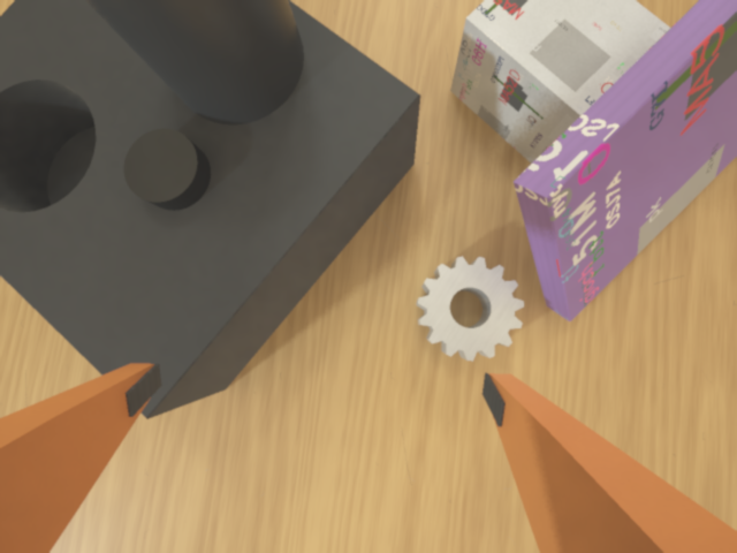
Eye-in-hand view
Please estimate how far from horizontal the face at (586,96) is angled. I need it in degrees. 0 deg
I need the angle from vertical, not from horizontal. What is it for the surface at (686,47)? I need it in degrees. 56 deg
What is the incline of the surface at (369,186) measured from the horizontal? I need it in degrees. 90 deg
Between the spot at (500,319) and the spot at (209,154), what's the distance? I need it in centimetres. 11.9cm
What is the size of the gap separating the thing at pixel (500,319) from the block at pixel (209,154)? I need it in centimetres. 3.7cm
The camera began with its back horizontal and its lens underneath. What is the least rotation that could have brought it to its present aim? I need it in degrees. 8 deg
